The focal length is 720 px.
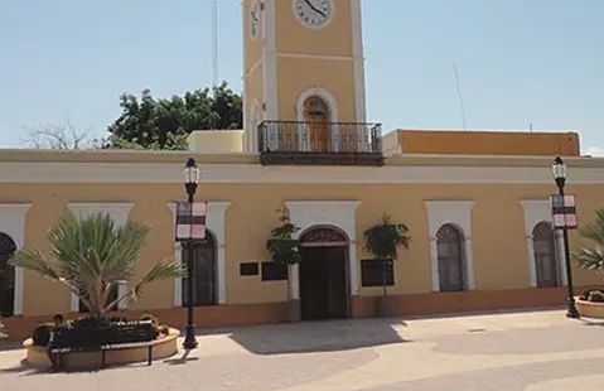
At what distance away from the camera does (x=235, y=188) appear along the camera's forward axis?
19.6m

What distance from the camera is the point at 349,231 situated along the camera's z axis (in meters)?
20.4

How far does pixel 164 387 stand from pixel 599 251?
44.9ft

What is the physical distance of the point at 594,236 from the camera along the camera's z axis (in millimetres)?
19593

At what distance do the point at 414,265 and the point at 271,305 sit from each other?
4.39 m

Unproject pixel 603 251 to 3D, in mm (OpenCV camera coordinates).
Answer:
(8005, 1484, 19613)

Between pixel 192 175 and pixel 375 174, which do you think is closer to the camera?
pixel 192 175

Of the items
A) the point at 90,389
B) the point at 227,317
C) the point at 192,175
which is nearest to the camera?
the point at 90,389

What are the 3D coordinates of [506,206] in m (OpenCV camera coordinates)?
(6.16, 0.32, 22.12)

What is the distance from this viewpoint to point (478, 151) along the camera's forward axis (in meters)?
27.1

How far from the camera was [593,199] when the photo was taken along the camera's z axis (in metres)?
23.2

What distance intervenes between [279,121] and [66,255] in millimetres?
8896

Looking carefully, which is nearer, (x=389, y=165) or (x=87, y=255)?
(x=87, y=255)

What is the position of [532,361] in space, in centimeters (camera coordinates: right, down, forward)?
(368, 265, 1178)

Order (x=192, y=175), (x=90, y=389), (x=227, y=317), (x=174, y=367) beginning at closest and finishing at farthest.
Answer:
(x=90, y=389) < (x=174, y=367) < (x=192, y=175) < (x=227, y=317)

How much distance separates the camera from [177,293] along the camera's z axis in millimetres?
18970

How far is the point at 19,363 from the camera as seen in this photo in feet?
45.6

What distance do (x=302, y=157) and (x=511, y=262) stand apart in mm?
7244

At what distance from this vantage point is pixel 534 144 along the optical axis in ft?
92.7

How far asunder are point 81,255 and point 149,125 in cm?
2960

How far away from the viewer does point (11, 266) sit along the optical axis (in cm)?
1798

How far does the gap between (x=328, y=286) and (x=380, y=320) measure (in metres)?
2.14

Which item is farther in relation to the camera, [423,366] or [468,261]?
[468,261]
